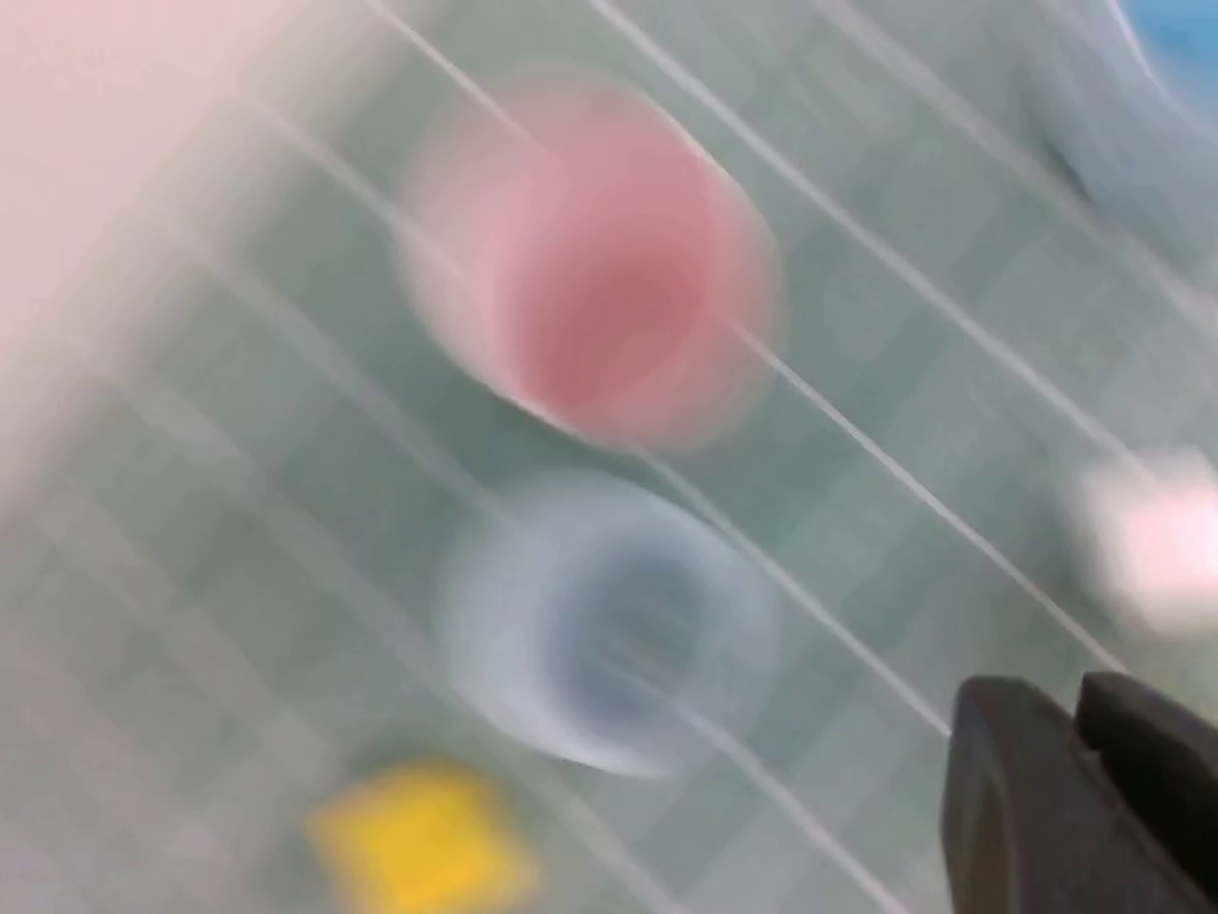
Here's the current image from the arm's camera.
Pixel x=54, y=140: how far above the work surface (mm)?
95 millimeters

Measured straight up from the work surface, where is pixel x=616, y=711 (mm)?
120 millimeters

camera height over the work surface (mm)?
386 millimeters

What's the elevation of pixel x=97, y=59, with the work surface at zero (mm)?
104 millimeters

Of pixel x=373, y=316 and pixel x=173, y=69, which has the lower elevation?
pixel x=373, y=316

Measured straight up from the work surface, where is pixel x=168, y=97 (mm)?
74 millimeters

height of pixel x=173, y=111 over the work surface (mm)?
69 millimeters

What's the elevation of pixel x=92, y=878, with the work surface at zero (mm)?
0 millimeters

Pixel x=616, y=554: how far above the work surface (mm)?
114 millimeters

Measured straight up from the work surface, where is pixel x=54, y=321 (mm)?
43 millimeters

